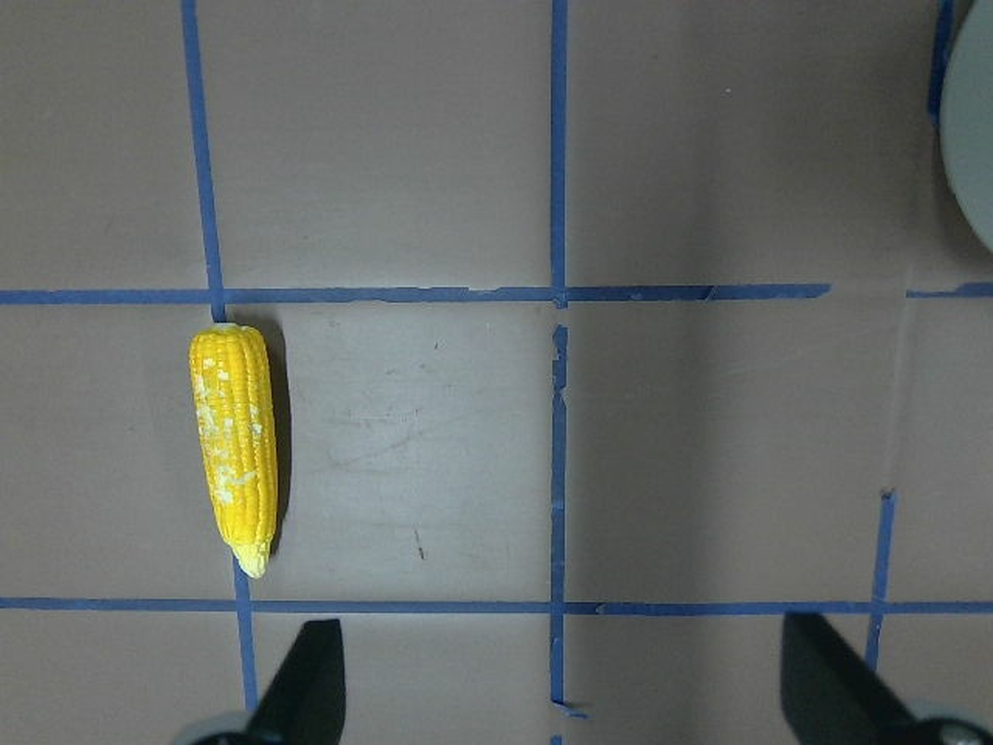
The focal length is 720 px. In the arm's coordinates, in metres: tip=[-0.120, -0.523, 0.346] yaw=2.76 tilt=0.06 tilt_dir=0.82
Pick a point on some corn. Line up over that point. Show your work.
Corn: at (228, 365)
Spot straight below the gripper: (531, 375)
Error right in the image ≈ -0.193 m
Error up in the image ≈ 0.019 m
Image right, in the arm's axes = (cos(yaw), sin(yaw)) = (cos(2.76), sin(2.76)) = (-0.928, 0.372)
Image up, in the arm's axes = (-sin(yaw), cos(yaw)) = (-0.372, -0.928)
Move = error right · image right + error up · image up = -0.193 · (-0.928, 0.372) + 0.019 · (-0.372, -0.928) = (0.172, -0.089) m
Goal = tip + move = (-0.120, -0.523) + (0.172, -0.089) = (0.052, -0.612) m
Distance to move = √(0.172² + (-0.089)²) = 0.194 m
Lined up already (within 0.02 m)? 0.194 ≥ 0.02, so no
